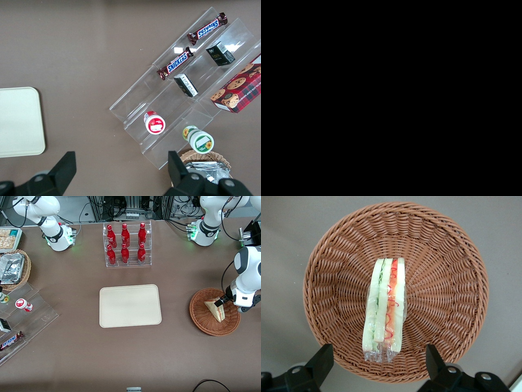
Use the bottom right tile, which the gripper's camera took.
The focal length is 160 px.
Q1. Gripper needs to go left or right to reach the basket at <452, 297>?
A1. Confirmed: right.

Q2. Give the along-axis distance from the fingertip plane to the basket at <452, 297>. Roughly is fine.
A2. It's 13 centimeters.

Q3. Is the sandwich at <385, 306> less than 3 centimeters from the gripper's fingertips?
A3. no

